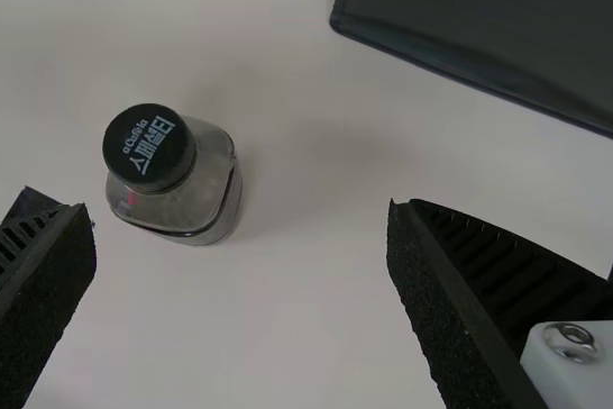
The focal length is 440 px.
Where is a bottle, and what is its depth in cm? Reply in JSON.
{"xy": [173, 178], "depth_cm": 19.7}
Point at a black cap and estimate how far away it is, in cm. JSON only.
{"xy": [148, 146], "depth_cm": 19.5}
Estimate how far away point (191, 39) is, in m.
0.390
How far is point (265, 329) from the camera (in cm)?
33.3
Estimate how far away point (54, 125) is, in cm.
37.3
